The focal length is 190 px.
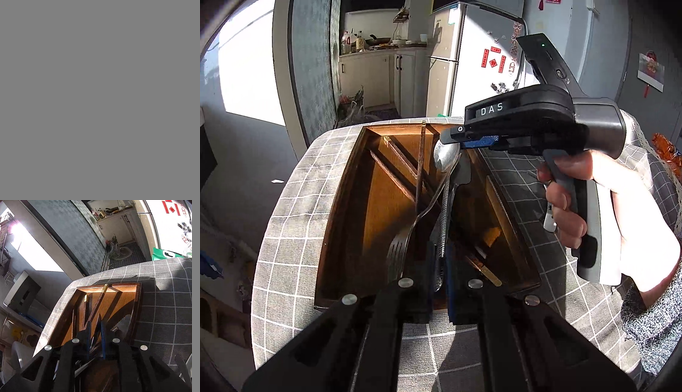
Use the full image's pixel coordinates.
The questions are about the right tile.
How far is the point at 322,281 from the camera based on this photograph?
10.8cm

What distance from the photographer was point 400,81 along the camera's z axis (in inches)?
53.30

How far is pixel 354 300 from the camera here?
6.4 cm

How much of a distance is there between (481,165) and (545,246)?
0.421 feet

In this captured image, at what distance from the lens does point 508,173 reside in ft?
0.865

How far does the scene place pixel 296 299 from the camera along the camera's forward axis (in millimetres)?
113

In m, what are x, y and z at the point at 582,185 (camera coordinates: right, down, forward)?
(0.103, -0.011, 0.104)

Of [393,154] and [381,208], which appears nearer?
[381,208]

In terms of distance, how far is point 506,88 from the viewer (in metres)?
0.809

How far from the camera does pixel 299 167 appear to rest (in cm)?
23.6

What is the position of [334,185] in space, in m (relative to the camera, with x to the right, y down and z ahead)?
(-0.138, -0.019, 0.217)

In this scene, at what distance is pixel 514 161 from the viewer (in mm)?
289

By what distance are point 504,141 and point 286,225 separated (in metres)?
0.265

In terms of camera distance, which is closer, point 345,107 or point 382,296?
point 382,296

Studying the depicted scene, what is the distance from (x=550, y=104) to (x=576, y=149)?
4.1 cm

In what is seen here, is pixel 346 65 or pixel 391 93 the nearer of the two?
pixel 346 65

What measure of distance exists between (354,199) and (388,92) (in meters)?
2.007
